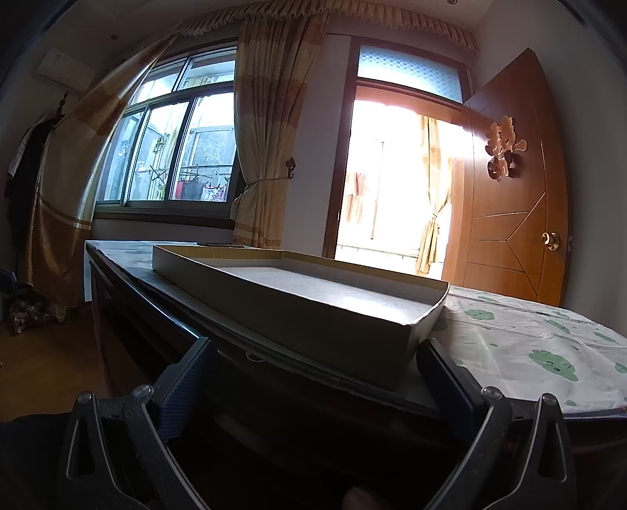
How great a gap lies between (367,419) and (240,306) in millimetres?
97

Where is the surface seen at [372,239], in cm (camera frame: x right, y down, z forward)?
(66.5, -36.9, 277.0)

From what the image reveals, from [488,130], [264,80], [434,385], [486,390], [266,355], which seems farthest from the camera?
[264,80]

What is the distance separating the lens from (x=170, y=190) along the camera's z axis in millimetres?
1353

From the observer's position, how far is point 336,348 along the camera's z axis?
10.4cm

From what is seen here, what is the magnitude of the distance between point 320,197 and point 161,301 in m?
1.161

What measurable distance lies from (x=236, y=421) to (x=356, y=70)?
170.7 cm

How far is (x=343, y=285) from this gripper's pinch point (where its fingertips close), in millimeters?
207

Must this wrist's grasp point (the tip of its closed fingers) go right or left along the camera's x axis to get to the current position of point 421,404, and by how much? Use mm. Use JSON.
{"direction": "right", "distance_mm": 41}

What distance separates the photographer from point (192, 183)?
1357 millimetres

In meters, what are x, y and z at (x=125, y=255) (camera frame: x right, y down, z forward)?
(-0.313, -0.025, 0.302)

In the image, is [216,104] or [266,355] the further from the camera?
[216,104]

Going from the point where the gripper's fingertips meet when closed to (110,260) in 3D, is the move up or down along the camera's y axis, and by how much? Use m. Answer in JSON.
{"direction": "up", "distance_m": 0.052}

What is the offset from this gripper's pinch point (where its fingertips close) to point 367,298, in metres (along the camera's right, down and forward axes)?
(0.057, -0.005, 0.139)

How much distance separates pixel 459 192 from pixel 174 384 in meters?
1.588

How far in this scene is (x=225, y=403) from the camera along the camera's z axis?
112 mm

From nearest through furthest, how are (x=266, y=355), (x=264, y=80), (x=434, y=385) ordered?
(x=434, y=385)
(x=266, y=355)
(x=264, y=80)

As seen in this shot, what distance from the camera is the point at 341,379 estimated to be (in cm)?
9.7

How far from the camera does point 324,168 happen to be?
3.985 feet

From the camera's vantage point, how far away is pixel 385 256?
2775 millimetres

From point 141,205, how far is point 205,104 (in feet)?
2.847

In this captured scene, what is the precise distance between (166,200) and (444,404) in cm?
174.0

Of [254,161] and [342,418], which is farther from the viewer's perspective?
[254,161]

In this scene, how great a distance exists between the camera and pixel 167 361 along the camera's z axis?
14.8 centimetres

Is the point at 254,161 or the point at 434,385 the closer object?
the point at 434,385

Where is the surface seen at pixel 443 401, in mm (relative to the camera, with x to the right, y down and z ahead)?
(49, 51, 74)

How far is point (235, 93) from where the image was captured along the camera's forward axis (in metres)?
1.068
